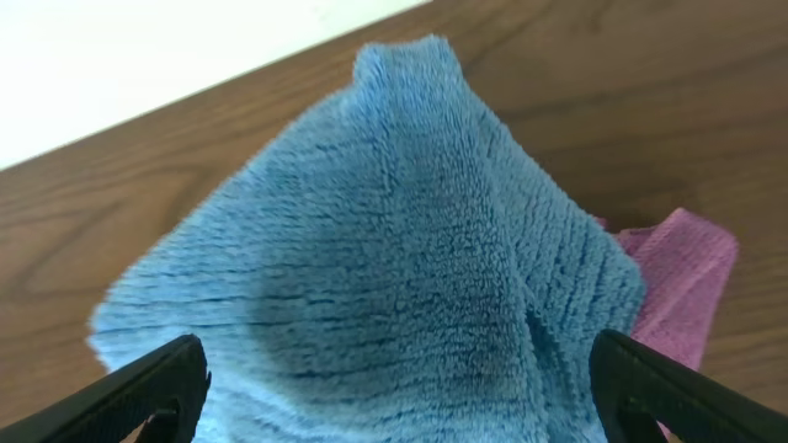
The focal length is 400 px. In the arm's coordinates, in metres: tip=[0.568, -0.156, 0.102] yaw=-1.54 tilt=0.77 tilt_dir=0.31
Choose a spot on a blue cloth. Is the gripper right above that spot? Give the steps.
Blue cloth: at (395, 282)
Where the gripper would land: (409, 362)
Error right in the image ≈ -0.003 m
Error up in the image ≈ 0.023 m
Image right, in the arm's axes = (cos(yaw), sin(yaw)) = (cos(-1.54), sin(-1.54)) = (0.031, -1.000)
Image up, in the arm's axes = (-sin(yaw), cos(yaw)) = (1.000, 0.031)
Move = error right × image right + error up × image up = -0.003 × (0.031, -1.000) + 0.023 × (1.000, 0.031) = (0.023, 0.004) m
Target = tip + move = (0.568, -0.156) + (0.023, 0.004) = (0.591, -0.152) m
Length of the move = √(0.023² + 0.004²) = 0.023 m
Lined up (within 0.02 m)? 0.023 ≥ 0.02, so no
